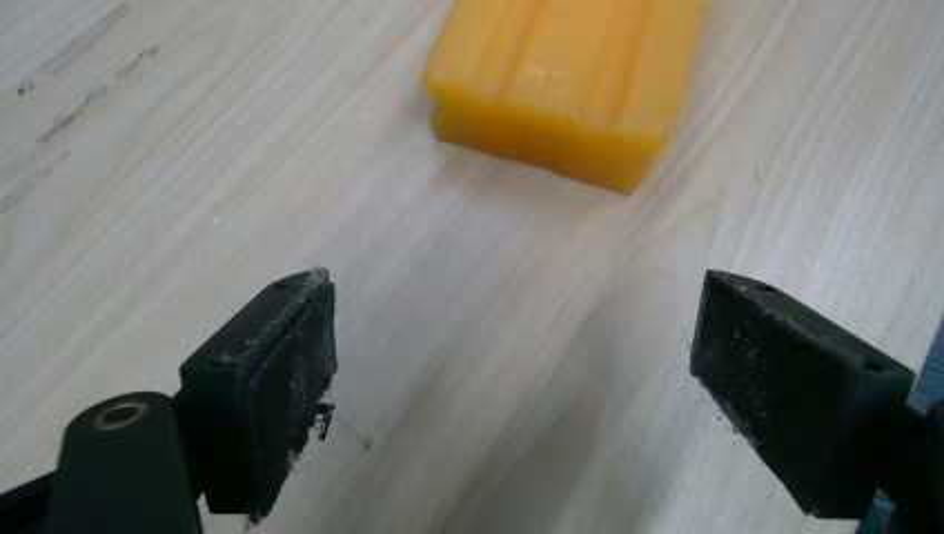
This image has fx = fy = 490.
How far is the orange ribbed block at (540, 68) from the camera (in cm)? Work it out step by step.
True size ≈ 7.0 cm
Edges: (435, 44), (682, 101)
Size in pixels = √((682 − 435)² + (101 − 44)²) = 253 px
Distance = focal length × true size ÷ size in pixels = 490 × 7.0 ÷ 253 = 13.6 cm
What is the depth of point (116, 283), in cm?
14.9
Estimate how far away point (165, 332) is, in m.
0.144
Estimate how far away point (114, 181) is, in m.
0.162
